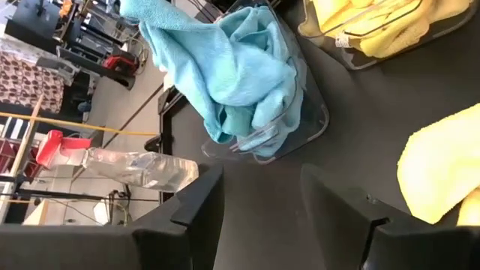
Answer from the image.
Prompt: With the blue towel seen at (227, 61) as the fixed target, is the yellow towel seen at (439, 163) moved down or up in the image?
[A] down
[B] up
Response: [B] up

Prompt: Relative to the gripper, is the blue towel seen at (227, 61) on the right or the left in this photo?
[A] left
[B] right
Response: [A] left

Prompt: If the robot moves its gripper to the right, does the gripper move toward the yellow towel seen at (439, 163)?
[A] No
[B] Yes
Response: [B] Yes

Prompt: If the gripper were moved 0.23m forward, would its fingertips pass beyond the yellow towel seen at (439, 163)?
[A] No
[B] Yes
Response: [B] Yes

